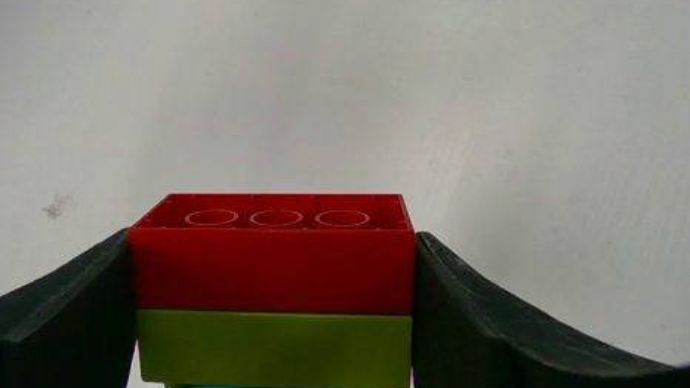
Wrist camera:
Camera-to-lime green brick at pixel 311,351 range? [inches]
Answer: 5.1
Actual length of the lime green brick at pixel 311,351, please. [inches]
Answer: 2.4
